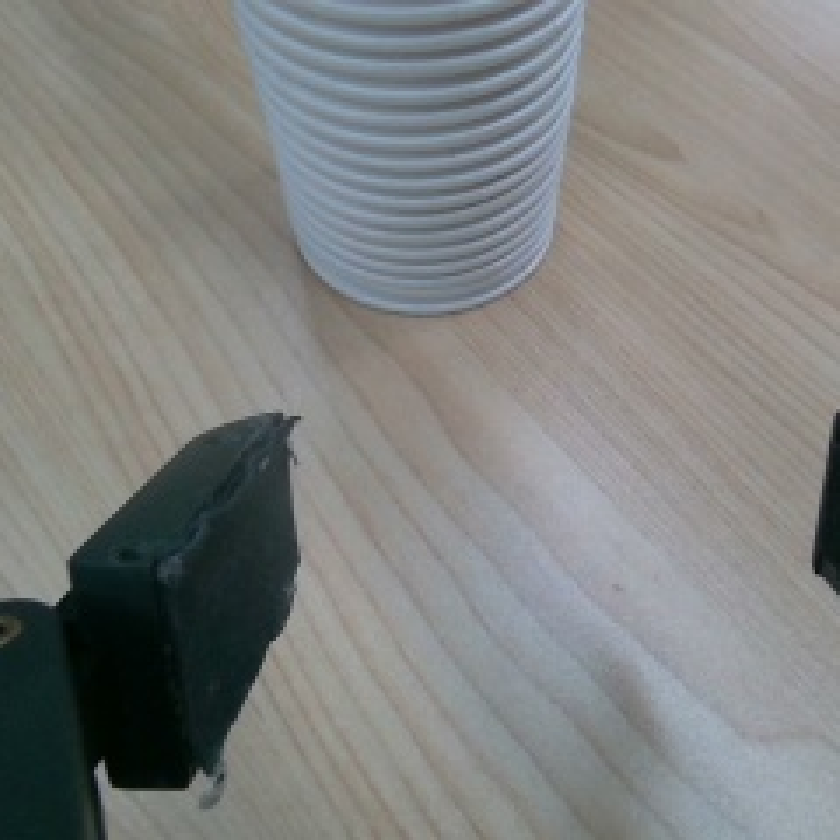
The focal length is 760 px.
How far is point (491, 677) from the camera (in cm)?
15.2
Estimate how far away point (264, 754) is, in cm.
14.4
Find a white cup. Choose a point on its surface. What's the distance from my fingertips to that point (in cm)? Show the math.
Where the fingertips would meet: pixel (555, 477), depth ≈ 11.2 cm
White cup: pixel (418, 92), depth ≈ 14.0 cm
Forward = object depth − fingertip depth = 14.0 − 11.2 = 2.8 cm
Right of the fingertips ≈ -2.3 cm
Down from the fingertips ≈ -6.9 cm
Distance = √(forward² + right² + down²) = √(2.8² + (-2.3)² + (-6.9)²) = 7.8 cm
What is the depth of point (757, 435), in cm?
18.1
